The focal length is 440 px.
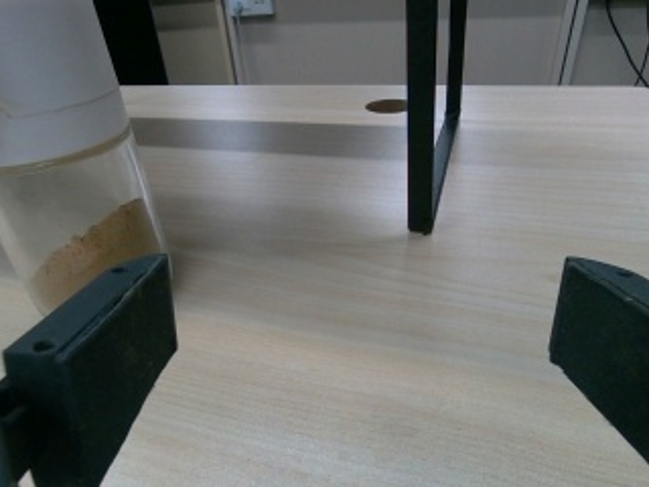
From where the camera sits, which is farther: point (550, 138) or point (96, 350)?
point (550, 138)

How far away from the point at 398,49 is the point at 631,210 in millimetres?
1092

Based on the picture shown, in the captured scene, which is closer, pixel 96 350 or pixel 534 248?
pixel 96 350

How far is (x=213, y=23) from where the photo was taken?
4.788 feet

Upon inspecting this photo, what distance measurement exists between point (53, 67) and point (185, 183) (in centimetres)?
22.2

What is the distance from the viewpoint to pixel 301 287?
0.265 metres

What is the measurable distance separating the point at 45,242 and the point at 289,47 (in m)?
1.339

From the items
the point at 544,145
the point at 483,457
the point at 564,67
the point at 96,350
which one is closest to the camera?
the point at 96,350

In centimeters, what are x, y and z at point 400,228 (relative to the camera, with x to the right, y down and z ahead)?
(5.4, -1.1, 31.4)

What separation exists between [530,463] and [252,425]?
111 mm

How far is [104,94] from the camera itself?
0.204m

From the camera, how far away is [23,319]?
0.252 meters

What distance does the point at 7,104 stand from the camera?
0.591 ft

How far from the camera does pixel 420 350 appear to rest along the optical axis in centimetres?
21.8

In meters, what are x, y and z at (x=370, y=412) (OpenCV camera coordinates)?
(0.020, 0.073, 0.189)

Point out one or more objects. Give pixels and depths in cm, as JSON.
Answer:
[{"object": "rack leg", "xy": [428, 112], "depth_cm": 26.6}, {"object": "jar", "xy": [43, 132], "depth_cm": 19.0}]

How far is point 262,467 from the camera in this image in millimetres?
171

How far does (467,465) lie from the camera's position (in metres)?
0.167
